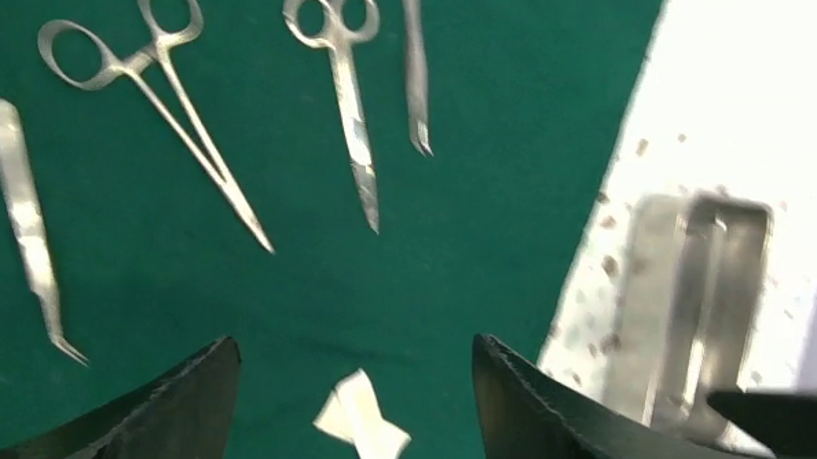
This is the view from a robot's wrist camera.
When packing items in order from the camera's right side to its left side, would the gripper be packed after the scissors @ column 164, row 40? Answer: No.
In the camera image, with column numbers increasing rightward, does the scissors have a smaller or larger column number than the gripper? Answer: Smaller.
